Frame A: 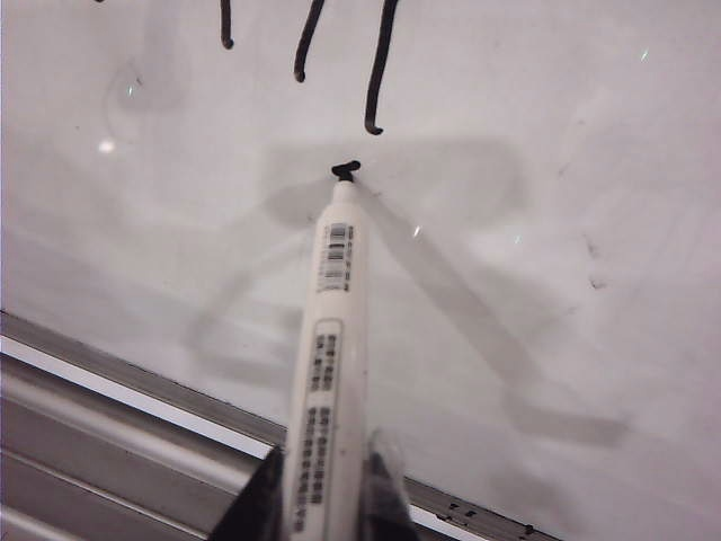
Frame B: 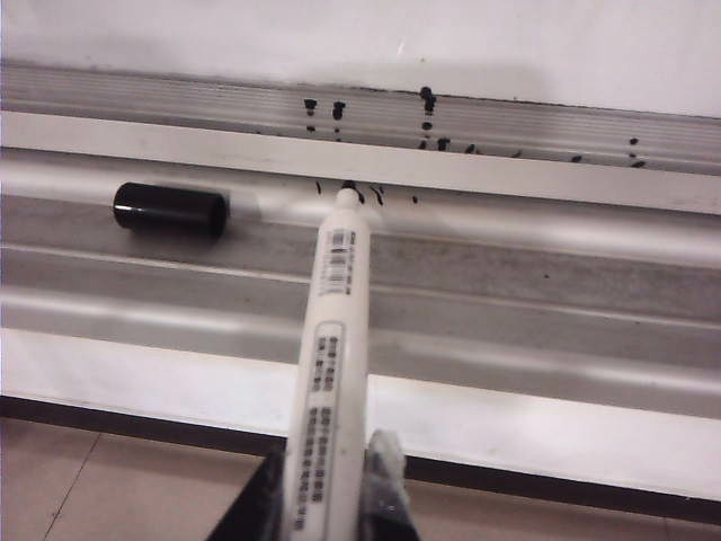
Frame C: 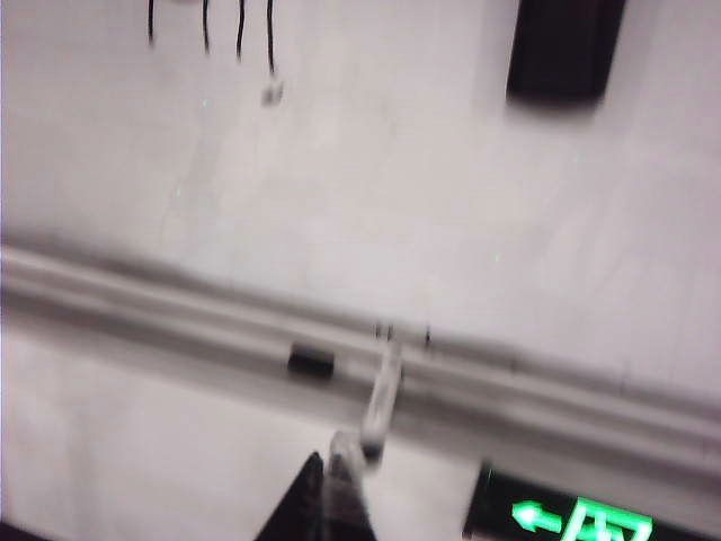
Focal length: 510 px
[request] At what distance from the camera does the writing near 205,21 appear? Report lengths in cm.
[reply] 33.2 cm.
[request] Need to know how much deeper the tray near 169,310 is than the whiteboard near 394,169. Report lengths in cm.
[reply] 9.1 cm.
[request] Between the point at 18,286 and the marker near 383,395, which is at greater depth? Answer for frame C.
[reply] The point at 18,286.
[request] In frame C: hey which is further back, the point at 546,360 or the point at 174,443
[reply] The point at 174,443.
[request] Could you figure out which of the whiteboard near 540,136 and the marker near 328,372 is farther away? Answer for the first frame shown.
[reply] The whiteboard.
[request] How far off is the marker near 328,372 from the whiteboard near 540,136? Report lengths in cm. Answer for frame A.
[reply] 9.2 cm.
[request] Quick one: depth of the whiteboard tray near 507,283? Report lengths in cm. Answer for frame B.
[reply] 16.1 cm.
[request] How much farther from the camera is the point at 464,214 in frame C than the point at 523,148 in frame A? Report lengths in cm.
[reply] 18.9 cm.
